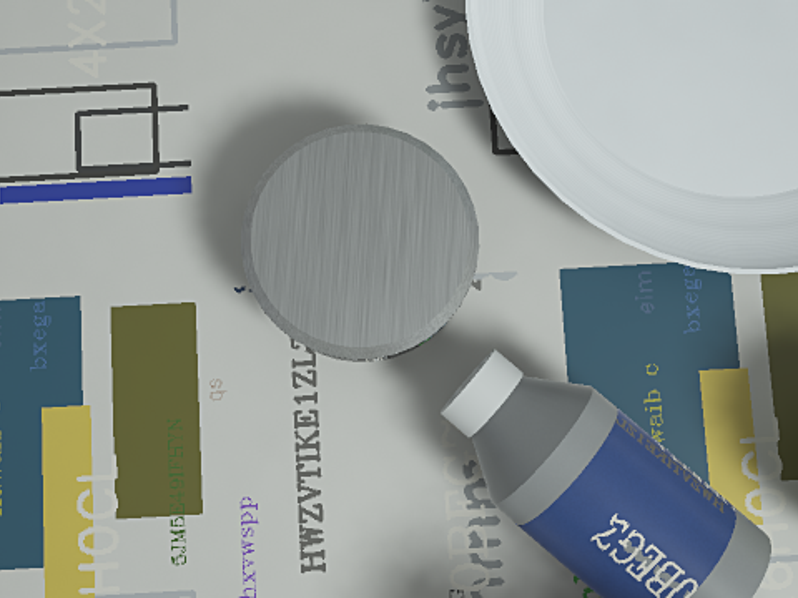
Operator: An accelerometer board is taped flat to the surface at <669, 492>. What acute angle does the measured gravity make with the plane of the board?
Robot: 59 degrees.
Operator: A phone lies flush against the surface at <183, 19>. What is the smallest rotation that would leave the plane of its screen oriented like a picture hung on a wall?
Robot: 90 degrees.
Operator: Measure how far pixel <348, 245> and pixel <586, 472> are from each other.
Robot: 11.1 cm.
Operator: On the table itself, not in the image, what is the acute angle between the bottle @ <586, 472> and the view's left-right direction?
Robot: 41 degrees.
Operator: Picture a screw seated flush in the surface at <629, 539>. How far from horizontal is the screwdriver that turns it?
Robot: 76 degrees.
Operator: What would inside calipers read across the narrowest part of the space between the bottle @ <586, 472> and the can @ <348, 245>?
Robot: 1.9 cm.
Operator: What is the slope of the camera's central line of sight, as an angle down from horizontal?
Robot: 84 degrees.
